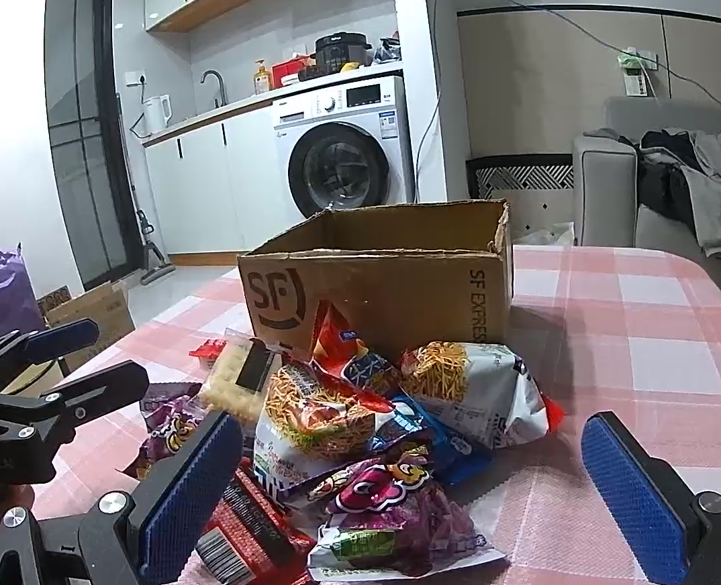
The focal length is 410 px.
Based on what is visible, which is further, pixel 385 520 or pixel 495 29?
pixel 495 29

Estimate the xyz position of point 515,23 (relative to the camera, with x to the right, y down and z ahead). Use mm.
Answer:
(949, -1778, 2137)

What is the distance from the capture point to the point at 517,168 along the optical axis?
246.4 centimetres

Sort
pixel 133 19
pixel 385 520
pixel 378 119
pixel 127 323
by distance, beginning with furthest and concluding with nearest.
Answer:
pixel 133 19, pixel 378 119, pixel 127 323, pixel 385 520

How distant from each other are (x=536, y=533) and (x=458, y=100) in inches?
95.99

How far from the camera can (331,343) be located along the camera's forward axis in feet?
0.969

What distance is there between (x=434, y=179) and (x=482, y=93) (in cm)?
103.1

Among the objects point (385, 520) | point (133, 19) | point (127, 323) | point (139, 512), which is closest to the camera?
point (139, 512)

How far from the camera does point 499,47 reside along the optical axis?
2251mm

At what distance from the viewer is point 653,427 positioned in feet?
0.759

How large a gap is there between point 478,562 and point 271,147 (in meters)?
2.471

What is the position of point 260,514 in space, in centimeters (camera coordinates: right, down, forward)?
(-5.8, 12.1, 20.0)

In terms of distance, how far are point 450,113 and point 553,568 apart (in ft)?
7.148

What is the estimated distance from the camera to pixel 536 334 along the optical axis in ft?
1.250

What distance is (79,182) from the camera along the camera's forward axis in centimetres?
244.8

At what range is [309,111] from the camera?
2.089 metres

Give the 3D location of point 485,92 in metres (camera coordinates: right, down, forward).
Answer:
(0.791, -1.337, 2.418)

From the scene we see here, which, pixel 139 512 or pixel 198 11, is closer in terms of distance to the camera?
pixel 139 512

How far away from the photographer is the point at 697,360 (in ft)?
0.919

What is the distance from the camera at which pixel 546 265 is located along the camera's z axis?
543 millimetres

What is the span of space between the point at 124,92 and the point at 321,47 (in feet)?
5.504

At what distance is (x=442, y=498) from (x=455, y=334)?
0.445ft

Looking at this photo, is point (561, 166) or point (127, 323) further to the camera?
point (561, 166)
